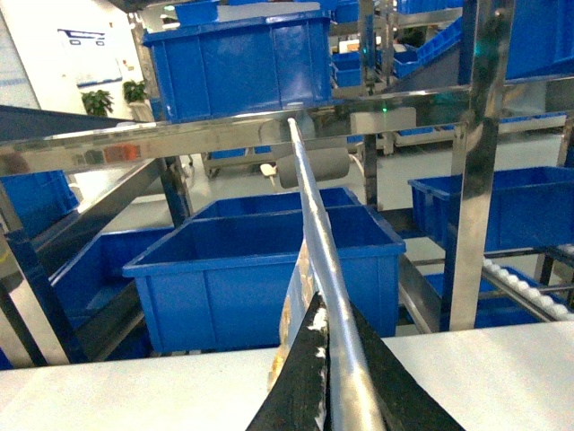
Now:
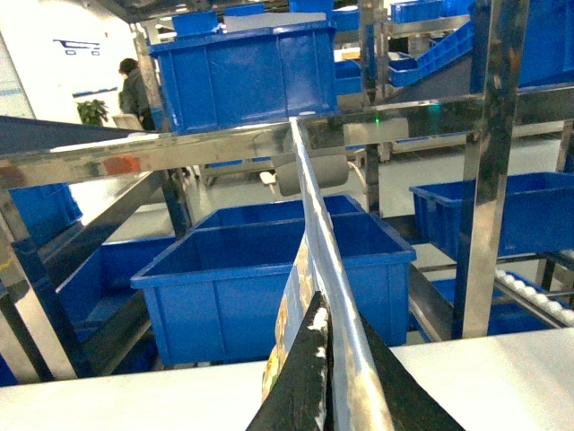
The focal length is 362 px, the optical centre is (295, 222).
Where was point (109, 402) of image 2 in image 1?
[100, 387]
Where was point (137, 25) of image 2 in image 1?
[135, 15]
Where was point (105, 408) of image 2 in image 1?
[95, 392]
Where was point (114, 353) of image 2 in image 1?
[108, 340]
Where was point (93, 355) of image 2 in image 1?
[87, 342]
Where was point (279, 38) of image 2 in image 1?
[272, 27]
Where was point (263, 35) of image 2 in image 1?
[256, 25]
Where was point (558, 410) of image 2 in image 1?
[539, 403]
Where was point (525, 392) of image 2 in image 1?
[507, 385]
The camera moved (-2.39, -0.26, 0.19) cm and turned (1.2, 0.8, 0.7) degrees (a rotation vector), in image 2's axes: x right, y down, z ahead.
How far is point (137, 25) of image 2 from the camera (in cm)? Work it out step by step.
In image 1: (135, 15)
Lens distortion: small
Corrected for the turn = (135, 15) rotated by (-1.2, -0.8, -0.7) degrees = (128, 26)
Disparity in x = 128 − 137 = -9 px, too small to triangulate
Depth by eye ≈ 100.2 cm
